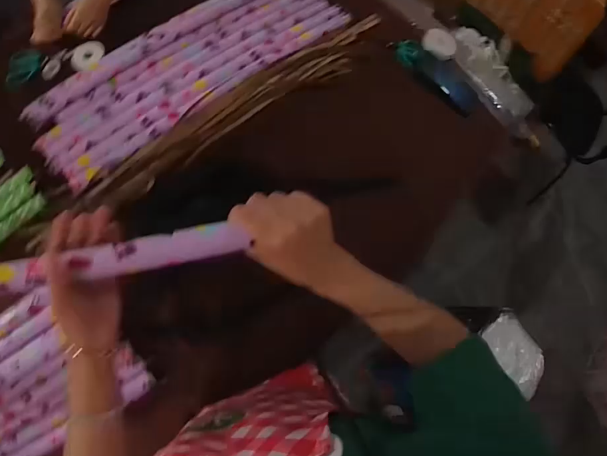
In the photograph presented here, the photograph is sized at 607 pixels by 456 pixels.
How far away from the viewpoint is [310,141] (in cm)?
75.5

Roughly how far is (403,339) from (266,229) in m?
0.188

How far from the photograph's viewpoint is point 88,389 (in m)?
0.343

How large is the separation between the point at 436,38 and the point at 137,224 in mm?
805

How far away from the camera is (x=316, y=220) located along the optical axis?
0.392 m

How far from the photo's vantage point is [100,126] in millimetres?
666

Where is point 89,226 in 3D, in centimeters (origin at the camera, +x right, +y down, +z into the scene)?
(-20.8, 0.0, 36.1)

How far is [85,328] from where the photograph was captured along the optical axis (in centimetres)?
33.7

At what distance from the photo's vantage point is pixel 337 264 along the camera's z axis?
0.414 m

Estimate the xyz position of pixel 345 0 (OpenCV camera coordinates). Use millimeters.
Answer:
(134, -545, 893)

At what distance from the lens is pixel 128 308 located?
0.579 m

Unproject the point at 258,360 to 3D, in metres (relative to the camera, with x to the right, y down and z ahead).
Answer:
(-0.066, 0.215, 0.640)

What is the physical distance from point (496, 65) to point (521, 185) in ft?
2.439

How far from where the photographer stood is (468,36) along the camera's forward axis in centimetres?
99.3

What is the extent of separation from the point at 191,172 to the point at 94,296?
1.263 ft

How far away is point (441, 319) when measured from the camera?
1.409 ft
